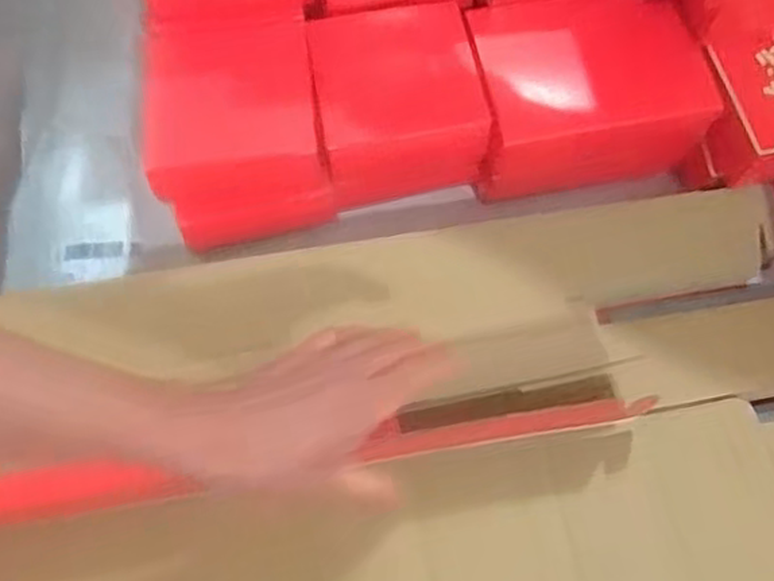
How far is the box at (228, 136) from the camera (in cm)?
61.1
